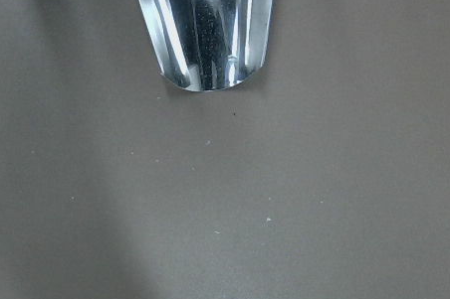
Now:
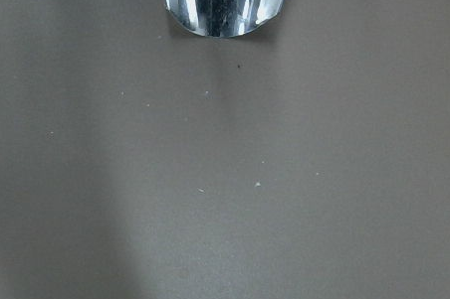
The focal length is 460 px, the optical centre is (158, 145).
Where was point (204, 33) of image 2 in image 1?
[198, 88]
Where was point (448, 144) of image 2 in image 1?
[438, 158]
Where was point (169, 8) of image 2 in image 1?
[164, 73]
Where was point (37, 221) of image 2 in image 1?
[69, 281]
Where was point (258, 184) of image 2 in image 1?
[268, 219]
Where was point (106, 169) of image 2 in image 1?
[126, 224]
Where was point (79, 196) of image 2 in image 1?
[104, 252]
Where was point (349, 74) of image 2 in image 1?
[337, 107]
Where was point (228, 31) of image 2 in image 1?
[220, 84]
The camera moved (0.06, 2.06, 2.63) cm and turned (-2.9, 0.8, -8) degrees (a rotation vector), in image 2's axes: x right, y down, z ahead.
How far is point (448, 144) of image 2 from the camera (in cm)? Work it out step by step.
In image 1: (438, 158)
Lens distortion: small
Without the rotation = (438, 158) rotated by (2.9, -0.8, 8) degrees = (426, 173)
Parallax in y = 173 - 144 = 29 px
Pixels from centre = 173 - 145 = 28 px
Depth = (focal length * move down - pixels from centre * move ahead) / parallax = (460 * 2.06 - 28 * 2.63) / 29 = (947.6 - 73.64) / 29 = 873.96 / 29 = 30.1 cm
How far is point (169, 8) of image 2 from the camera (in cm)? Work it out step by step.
In image 1: (164, 73)
Lens distortion: small
Without the rotation = (164, 73) rotated by (2.9, -0.8, 8) degrees = (169, 50)
Parallax in y = 50 - 8 = 42 px
Pixels from centre = 50 - 145 = -95 px
Depth = (focal length * move down - pixels from centre * move ahead) / parallax = (460 * 2.06 - (-95) * 2.63) / 42 = (947.6 - (-249.85)) / 42 = 1197.45 / 42 = 28.5 cm
